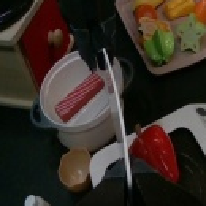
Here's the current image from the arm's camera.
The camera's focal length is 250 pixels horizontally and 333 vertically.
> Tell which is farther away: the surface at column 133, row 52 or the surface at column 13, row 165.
the surface at column 133, row 52
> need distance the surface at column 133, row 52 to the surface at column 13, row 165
218mm
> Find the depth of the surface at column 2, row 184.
318mm
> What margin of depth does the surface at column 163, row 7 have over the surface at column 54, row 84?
108mm
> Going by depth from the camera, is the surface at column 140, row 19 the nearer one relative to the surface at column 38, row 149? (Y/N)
N
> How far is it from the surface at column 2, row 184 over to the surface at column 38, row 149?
55mm
